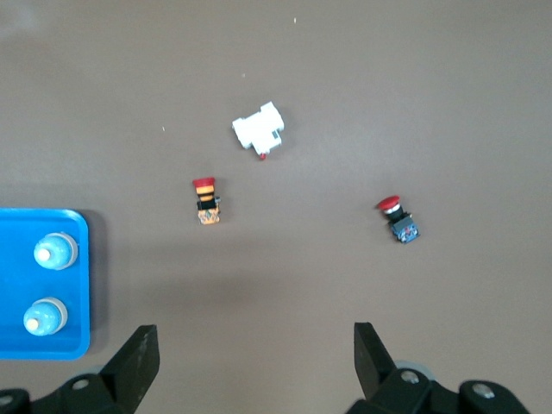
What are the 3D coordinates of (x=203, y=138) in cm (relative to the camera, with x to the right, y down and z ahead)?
(-13.0, -12.1, 57.8)

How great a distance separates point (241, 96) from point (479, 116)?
0.41 metres

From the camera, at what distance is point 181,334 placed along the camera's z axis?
0.60 meters

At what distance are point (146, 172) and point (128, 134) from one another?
7.3 cm

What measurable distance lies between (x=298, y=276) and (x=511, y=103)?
0.47 m

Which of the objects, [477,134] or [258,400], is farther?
[258,400]

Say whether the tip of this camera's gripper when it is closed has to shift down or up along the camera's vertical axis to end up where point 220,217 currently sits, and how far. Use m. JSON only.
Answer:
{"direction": "up", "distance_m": 0.043}

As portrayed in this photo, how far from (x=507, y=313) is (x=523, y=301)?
34mm

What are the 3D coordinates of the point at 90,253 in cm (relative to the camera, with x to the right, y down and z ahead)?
(-33.8, 8.1, 59.6)

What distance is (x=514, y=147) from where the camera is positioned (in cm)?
56.8

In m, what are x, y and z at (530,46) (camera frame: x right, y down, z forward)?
(0.425, -0.273, 0.556)

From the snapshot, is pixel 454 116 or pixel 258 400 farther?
pixel 258 400

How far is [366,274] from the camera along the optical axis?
0.59 m

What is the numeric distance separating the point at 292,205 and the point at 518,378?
20.13 inches

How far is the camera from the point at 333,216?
58.2cm

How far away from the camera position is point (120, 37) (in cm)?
57.0

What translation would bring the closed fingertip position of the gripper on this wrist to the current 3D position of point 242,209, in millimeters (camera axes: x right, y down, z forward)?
(-51, -58, 422)

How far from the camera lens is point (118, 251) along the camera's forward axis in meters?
0.59

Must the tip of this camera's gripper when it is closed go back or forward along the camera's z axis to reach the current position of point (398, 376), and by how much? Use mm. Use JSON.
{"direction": "back", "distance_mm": 59}

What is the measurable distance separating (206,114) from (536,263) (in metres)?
0.63

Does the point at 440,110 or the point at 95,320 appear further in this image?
the point at 95,320

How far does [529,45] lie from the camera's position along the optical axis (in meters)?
0.56

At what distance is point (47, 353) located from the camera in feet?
1.90

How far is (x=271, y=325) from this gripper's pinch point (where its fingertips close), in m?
0.46

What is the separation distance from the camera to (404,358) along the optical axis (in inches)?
23.49
